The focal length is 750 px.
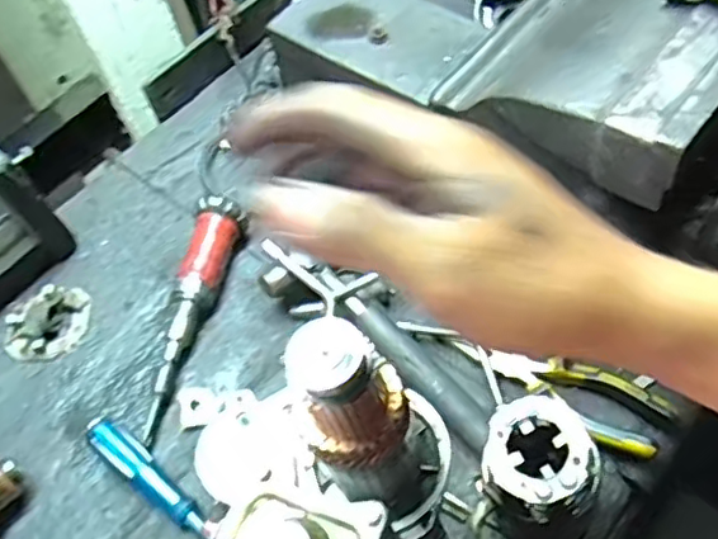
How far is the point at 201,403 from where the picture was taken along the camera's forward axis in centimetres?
62.0

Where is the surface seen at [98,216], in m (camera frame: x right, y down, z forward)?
(-0.251, -0.051, 0.752)

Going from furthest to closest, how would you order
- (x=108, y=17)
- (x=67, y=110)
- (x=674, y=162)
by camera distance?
(x=67, y=110)
(x=108, y=17)
(x=674, y=162)

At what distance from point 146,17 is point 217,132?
20.3 centimetres

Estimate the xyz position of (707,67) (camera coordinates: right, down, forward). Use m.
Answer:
(0.187, -0.108, 0.396)

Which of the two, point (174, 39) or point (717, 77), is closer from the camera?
point (717, 77)

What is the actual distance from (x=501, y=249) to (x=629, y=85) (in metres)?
0.224

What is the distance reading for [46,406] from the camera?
642 mm

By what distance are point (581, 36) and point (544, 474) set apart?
0.879 feet

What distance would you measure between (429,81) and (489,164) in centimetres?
35.8

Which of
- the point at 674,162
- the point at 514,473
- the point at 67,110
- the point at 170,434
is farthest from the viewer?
the point at 67,110

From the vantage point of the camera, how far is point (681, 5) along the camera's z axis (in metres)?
0.430

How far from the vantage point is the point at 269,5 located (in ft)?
2.575

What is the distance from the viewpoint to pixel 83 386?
25.66 inches

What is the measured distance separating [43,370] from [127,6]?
0.424 meters

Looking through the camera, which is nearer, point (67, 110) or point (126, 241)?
point (126, 241)

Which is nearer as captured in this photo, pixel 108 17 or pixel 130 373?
pixel 130 373

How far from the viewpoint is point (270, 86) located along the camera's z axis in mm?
725

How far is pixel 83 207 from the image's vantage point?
762 millimetres

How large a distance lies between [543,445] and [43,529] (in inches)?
15.03

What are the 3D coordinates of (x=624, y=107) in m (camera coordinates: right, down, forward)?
(0.141, -0.086, 0.392)

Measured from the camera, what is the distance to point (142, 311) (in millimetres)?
687

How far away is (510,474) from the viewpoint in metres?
0.441
